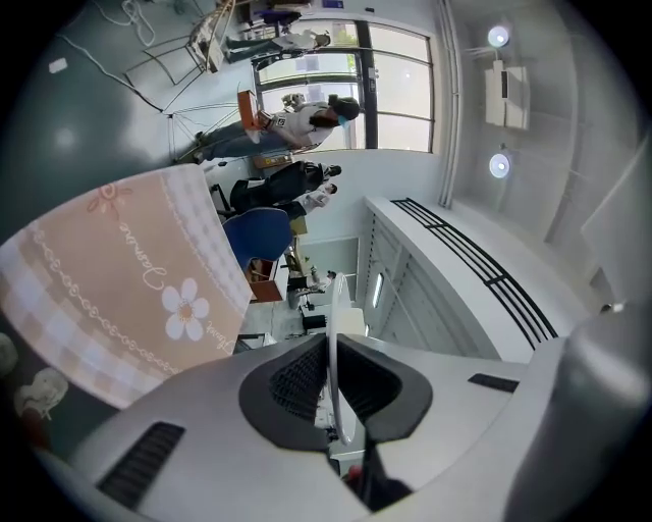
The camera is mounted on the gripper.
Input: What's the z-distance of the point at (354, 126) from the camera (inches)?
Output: The point at (354, 126) sits about 113.8 inches away.
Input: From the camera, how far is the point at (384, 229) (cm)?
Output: About 341.6 centimeters.
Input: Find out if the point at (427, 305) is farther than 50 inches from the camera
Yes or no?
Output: yes
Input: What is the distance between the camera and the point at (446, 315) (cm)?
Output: The depth is 165.3 centimeters.
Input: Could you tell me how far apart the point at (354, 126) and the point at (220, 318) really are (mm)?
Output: 4215 millimeters or so.
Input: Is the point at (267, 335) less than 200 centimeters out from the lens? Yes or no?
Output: yes
